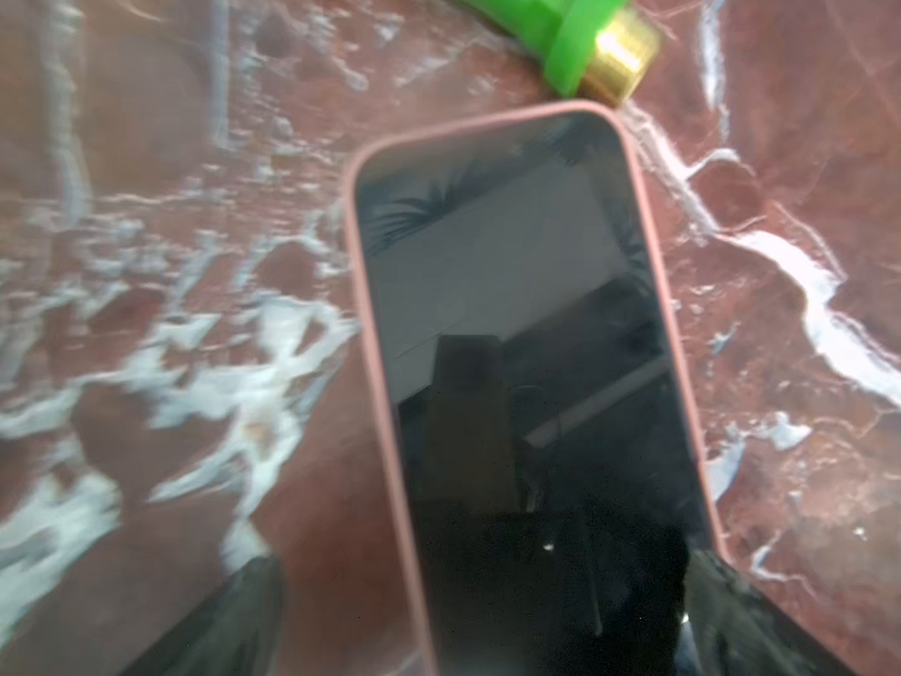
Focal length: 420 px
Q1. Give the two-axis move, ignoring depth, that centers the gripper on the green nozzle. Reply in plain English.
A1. Adjust 0.7 inches right and 4.2 inches up.

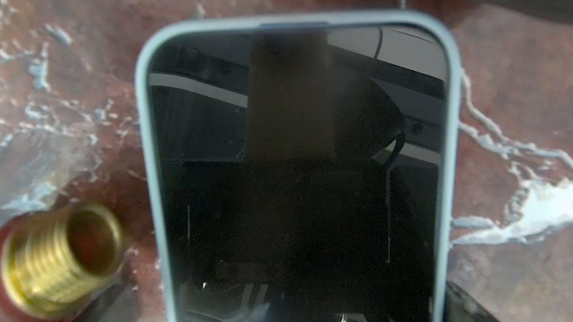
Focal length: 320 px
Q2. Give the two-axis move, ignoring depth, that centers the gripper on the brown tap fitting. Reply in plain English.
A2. Adjust 2.2 inches left and 1.0 inches up.

